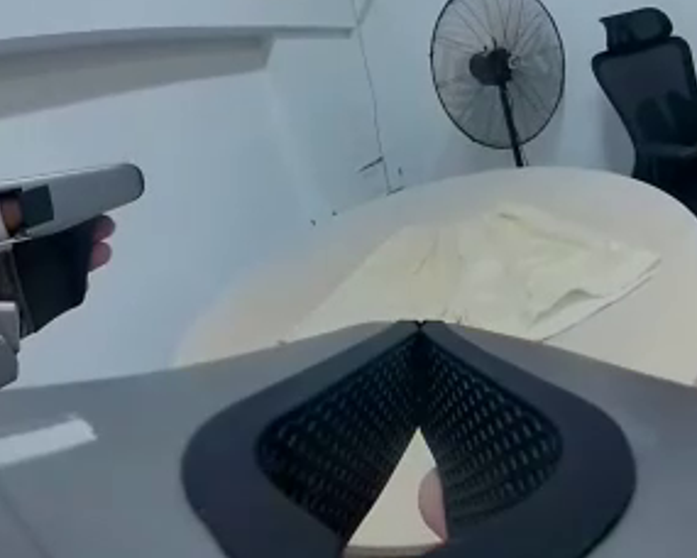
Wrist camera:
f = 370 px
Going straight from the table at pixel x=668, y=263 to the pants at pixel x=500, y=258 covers twenty-seven centimetres.
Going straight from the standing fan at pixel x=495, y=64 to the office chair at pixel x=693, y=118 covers ninety centimetres.
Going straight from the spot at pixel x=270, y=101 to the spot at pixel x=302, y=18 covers forty-four centimetres.
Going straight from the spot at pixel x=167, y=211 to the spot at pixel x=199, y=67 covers fifty-six centimetres.
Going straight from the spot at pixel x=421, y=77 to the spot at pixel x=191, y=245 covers one hundred forty-nine centimetres.
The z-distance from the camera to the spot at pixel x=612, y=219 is fifty-five centimetres.
